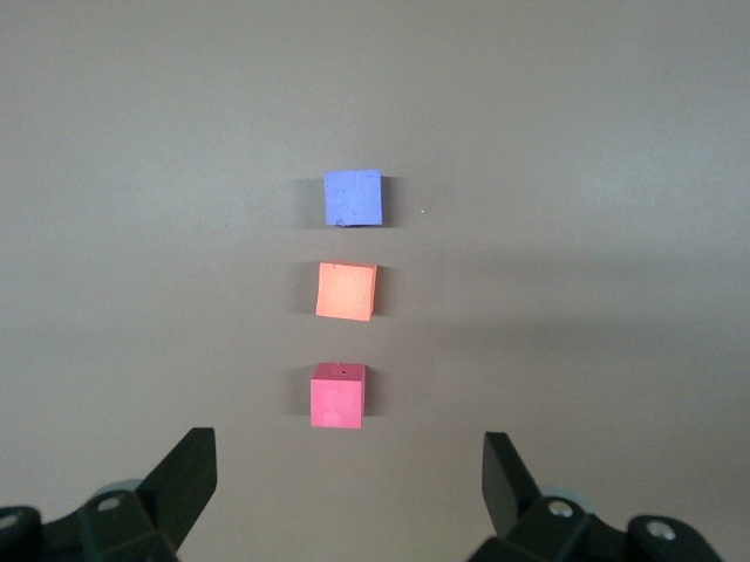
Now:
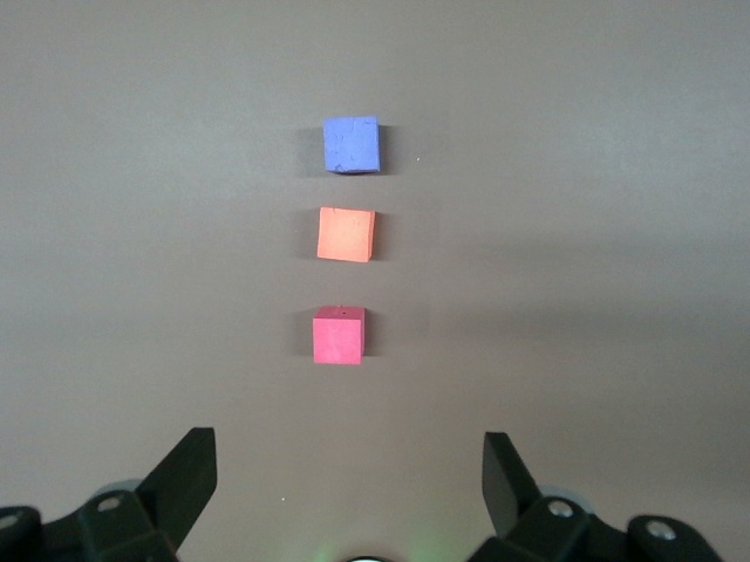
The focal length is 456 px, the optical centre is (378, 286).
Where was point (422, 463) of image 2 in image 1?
[426, 530]
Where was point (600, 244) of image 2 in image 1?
[612, 299]
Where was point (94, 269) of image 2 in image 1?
[78, 323]
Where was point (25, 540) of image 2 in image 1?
on the gripper
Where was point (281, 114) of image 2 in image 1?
[280, 163]
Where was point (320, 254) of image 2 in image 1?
[319, 312]
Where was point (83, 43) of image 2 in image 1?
[76, 91]
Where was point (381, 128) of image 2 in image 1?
[384, 180]
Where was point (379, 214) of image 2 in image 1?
[381, 268]
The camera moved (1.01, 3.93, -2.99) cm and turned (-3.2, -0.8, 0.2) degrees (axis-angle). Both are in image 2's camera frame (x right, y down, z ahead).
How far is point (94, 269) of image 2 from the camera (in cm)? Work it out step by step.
Same point in image 1: (78, 323)
Lens distortion: small
Without the rotation = (78, 323) rotated by (3.2, 0.8, -0.2) degrees = (88, 298)
Parallax in y = 298 − 269 = 29 px
Pixels from centre = 298 − 286 = 12 px
Depth = (focal length × move down − pixels from centre × move ahead) / parallax = (456 × 3.93 − 12 × (-2.99)) / 29 = (1792.08 − (-35.88)) / 29 = 1827.96 / 29 = 63.0 cm
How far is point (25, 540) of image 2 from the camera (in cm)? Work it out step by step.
Same point in image 1: it moves with the camera, so can't triangulate
Depth ≈ 9.4 cm
